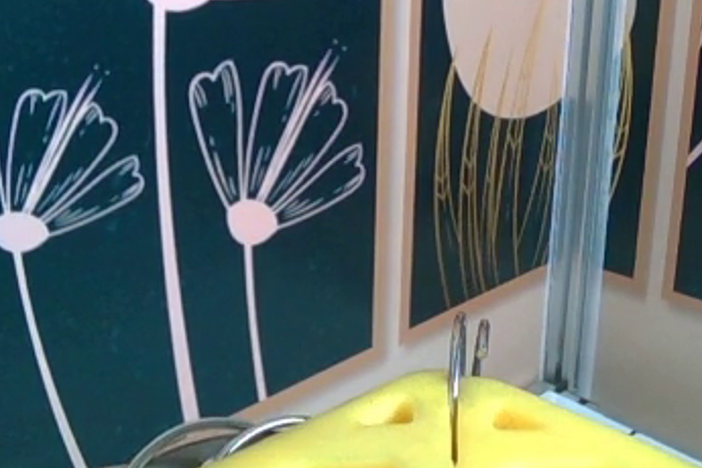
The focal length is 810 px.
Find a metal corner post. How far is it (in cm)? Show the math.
Position in the image: (578, 145)
Edges: (572, 9), (623, 13)
Apparent size = √((623 - 572)² + (13 - 9)²) = 51 px
True size ≈ 4.8 cm
Depth = focal length · true size / apparent size = 810 · 4.8 / 51 = 76.2 cm
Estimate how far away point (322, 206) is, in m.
0.575
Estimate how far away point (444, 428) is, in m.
0.078
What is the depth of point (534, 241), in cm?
80.3
